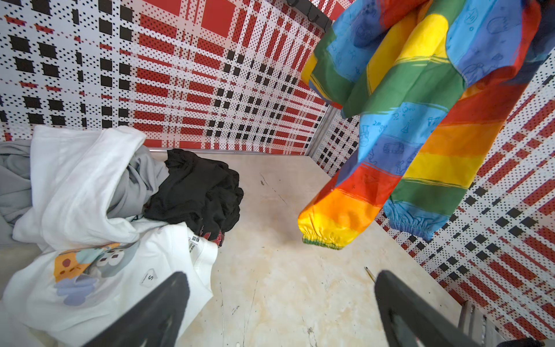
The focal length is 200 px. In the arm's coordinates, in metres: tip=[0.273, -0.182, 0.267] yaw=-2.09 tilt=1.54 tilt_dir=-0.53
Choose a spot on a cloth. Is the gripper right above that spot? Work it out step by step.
Cloth: pixel (451, 44)
Going straight down, the gripper lands: below the picture
Gap right in the picture ≈ 0.152 m
Gap up in the picture ≈ 0.203 m
Picture right, in the arm's axes = (cos(yaw), sin(yaw)) = (cos(-2.09), sin(-2.09)) = (-0.496, -0.868)
Picture up, in the arm's axes = (-sin(yaw), cos(yaw)) = (0.868, -0.496)
Move = gap right × picture right + gap up × picture up = 0.152 × (-0.496, -0.868) + 0.203 × (0.868, -0.496) = (0.101, -0.233) m
New position = tip + move = (0.273, -0.182) + (0.101, -0.233) = (0.374, -0.415) m
Distance to move = √(0.101² + (-0.233)²) = 0.254 m
Lined up (within 0.02 m)? 0.254 ≥ 0.02, so no
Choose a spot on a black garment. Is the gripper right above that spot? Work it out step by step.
Black garment: pixel (197, 198)
Going straight down, the gripper lands: below the picture
Gap right in the picture ≈ -0.089 m
Gap up in the picture ≈ 0.208 m
Picture right, in the arm's axes = (cos(yaw), sin(yaw)) = (cos(-2.09), sin(-2.09)) = (-0.496, -0.868)
Picture up, in the arm's axes = (-sin(yaw), cos(yaw)) = (0.868, -0.496)
Move = gap right × picture right + gap up × picture up = -0.089 × (-0.496, -0.868) + 0.208 × (0.868, -0.496) = (0.225, -0.026) m
New position = tip + move = (0.273, -0.182) + (0.225, -0.026) = (0.498, -0.208) m
Distance to move = √(0.225² + (-0.026)²) = 0.226 m
Lined up (within 0.02 m)? 0.226 ≥ 0.02, so no
